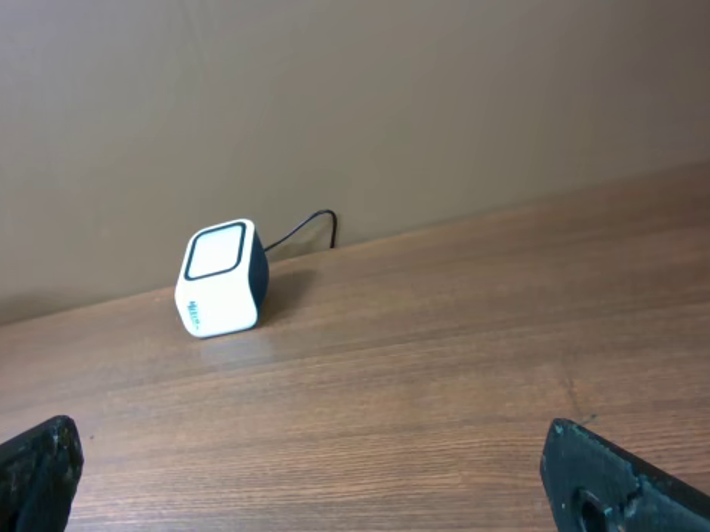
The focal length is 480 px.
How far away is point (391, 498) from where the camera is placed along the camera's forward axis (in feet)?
0.960

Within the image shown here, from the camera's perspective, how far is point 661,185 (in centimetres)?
55.1

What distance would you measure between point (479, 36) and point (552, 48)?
0.077 meters

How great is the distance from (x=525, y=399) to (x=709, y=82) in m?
0.431

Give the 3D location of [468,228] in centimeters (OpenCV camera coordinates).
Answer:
(13.4, -4.5, 59.1)

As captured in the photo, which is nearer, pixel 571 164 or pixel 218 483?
pixel 218 483

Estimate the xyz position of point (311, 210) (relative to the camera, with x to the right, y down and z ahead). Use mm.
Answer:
(-58, -73, 633)

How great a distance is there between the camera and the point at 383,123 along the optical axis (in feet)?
1.883

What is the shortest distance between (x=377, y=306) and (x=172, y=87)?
1.200 feet

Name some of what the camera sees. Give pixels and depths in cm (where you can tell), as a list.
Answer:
- cable (333, 232)
- barcode scanner (222, 278): 50.3 cm

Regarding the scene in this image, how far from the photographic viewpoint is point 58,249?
689mm

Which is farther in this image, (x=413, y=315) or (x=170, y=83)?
(x=170, y=83)

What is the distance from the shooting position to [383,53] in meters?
0.537

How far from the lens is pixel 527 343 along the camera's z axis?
0.384 meters

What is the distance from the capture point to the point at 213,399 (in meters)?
0.425

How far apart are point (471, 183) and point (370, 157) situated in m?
0.128

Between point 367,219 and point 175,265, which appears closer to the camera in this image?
point 367,219

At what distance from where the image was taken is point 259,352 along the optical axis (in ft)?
1.548
